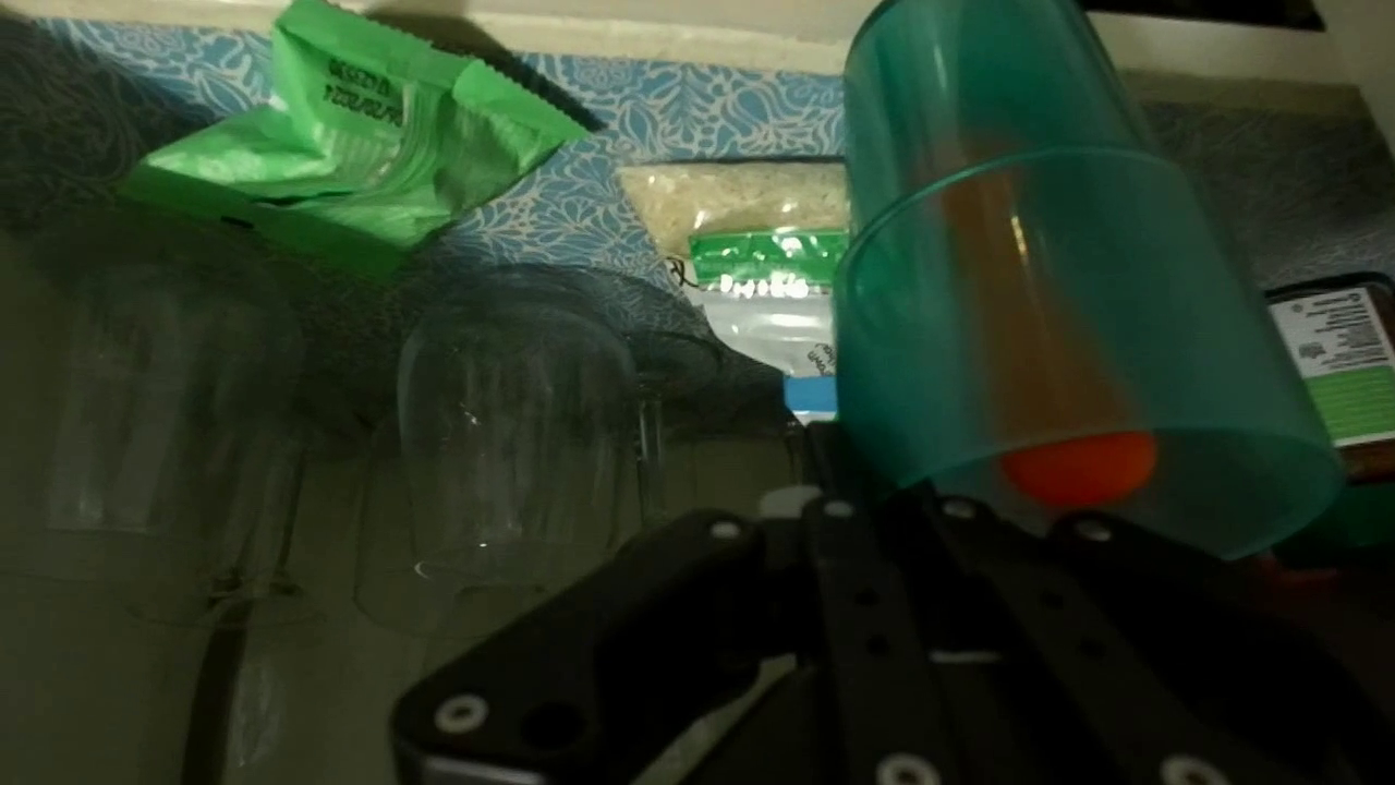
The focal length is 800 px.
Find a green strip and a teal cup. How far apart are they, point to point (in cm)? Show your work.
Green strip: at (1354, 394), depth ≈ 33.8 cm
Teal cup: at (1068, 374), depth ≈ 12.8 cm
Difference in the image plane ≈ 21.6 cm
Depth difference = 33.8 − 12.8 = 21.0 cm
Total distance = √(difference in the image plane² + depth difference²) = √(21.6² + 21.0²) = 30.1 cm
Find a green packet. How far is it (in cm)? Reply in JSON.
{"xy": [395, 134], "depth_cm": 19.9}
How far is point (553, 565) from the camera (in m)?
0.30
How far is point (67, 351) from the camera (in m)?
0.23
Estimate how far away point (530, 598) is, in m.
0.39
